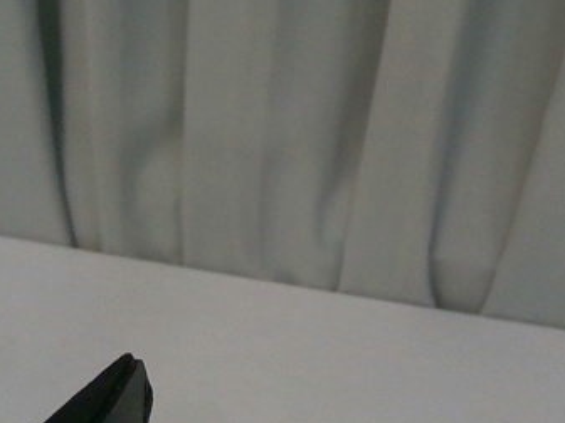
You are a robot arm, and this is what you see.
Quick sanity check: the spot at pixel column 261, row 257 more than 200 mm out from the camera? Return JSON. Answer: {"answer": true}
Quick sanity check: the spot at pixel column 490, row 351 more than 350 mm out from the camera? Return JSON. Answer: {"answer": true}
Quick sanity check: the spot at pixel column 7, row 135 more than 350 mm out from the camera? Return JSON. Answer: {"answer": true}
Quick sanity check: the spot at pixel column 310, row 156 more than 300 mm out from the camera? Return JSON. Answer: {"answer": true}
